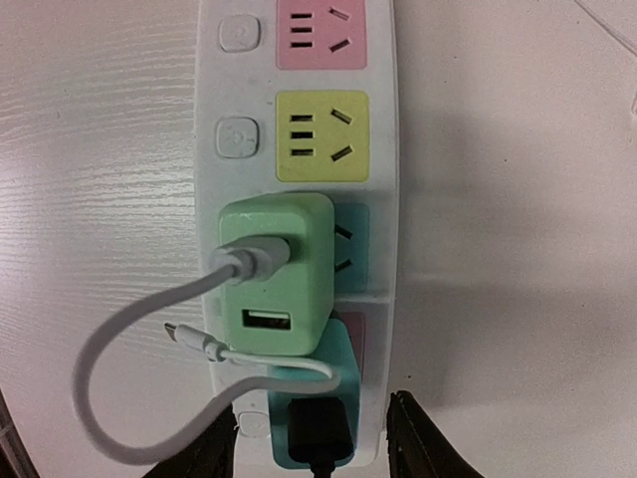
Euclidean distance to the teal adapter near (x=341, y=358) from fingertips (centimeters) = 2
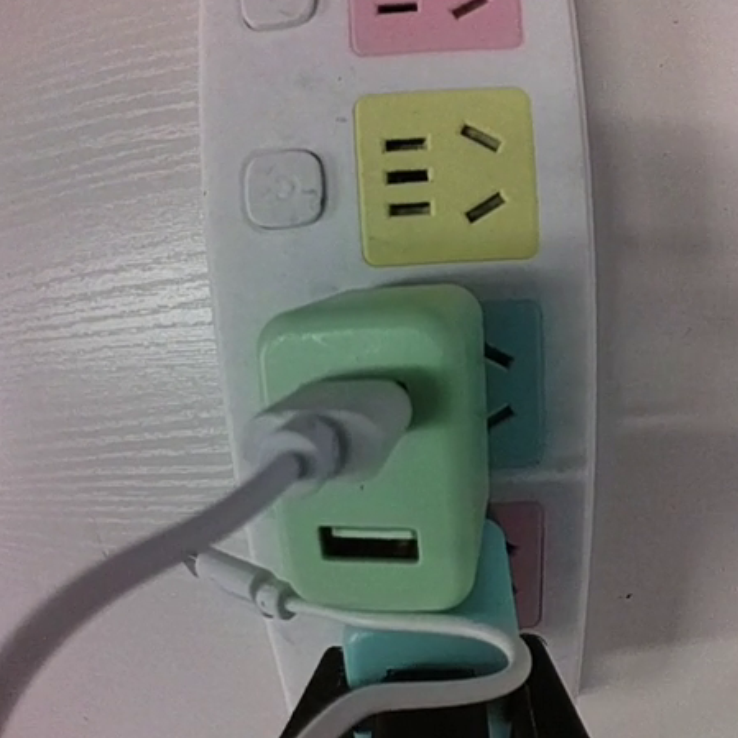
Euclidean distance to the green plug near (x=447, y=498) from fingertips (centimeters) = 5
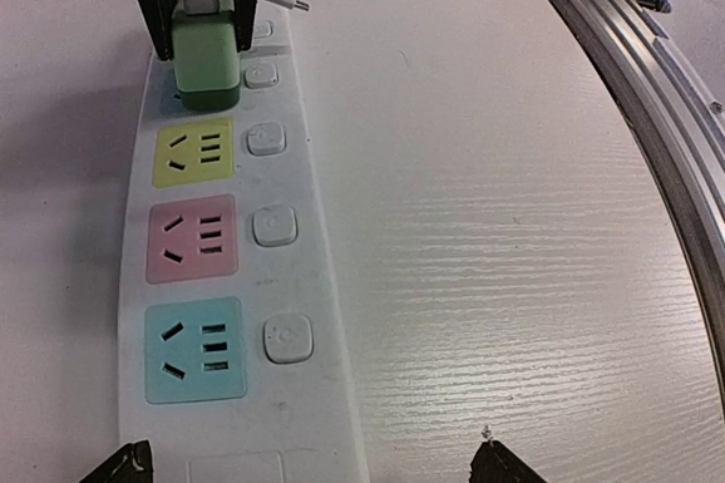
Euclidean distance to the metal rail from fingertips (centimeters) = 31
